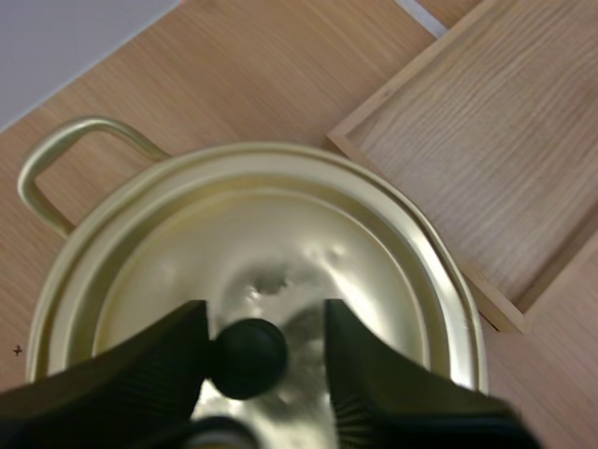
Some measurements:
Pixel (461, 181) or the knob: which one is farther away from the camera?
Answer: Pixel (461, 181).
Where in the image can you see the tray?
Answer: (487, 131)
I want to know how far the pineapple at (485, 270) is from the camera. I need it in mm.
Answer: Not in view.
